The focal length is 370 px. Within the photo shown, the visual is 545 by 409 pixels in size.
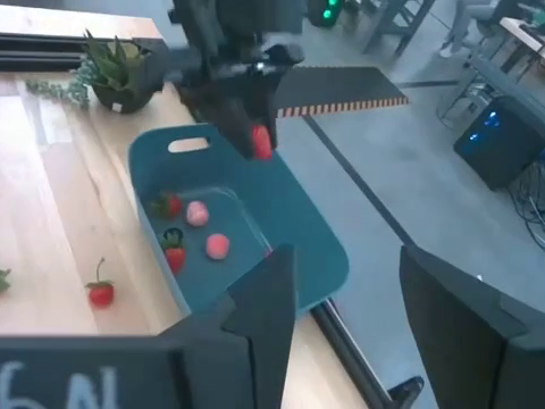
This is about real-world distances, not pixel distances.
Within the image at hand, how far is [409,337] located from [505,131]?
1844 mm

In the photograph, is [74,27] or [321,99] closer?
[74,27]

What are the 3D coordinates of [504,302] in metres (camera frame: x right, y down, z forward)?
(0.045, 0.019, 0.067)

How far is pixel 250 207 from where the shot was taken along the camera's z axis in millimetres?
568

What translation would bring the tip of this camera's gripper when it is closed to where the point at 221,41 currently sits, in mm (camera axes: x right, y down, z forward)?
(-64, -159, 214)

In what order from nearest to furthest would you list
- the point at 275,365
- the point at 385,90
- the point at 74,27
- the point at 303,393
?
the point at 275,365
the point at 303,393
the point at 74,27
the point at 385,90

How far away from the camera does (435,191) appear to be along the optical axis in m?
2.461

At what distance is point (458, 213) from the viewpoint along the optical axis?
2395mm

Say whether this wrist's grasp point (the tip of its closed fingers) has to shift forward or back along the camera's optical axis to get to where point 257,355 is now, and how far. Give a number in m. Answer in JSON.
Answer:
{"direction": "back", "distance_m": 0.038}

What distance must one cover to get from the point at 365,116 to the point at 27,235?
2579 mm

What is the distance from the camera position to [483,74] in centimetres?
273.4

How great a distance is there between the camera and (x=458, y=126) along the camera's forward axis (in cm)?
318.7

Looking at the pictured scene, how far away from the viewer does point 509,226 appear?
250.4cm

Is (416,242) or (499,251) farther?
(499,251)

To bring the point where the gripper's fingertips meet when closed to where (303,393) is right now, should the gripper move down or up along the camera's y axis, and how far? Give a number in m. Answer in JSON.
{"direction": "down", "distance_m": 0.207}

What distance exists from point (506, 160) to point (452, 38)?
186.6cm

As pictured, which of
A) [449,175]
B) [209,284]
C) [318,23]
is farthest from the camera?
[318,23]

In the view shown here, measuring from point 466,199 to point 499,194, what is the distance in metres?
0.424

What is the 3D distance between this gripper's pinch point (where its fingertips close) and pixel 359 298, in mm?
1690

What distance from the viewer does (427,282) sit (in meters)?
0.081

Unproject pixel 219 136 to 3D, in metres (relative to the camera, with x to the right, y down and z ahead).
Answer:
(-0.072, -0.094, 0.520)

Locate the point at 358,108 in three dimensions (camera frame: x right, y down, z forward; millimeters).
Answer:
(646, -719, 2703)

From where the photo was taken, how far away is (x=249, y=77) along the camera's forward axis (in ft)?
1.205

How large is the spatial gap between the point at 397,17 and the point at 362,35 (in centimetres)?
40.8

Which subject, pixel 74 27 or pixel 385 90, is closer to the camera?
pixel 74 27

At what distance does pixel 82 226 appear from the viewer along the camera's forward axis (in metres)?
0.484

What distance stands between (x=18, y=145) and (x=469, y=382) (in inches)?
23.90
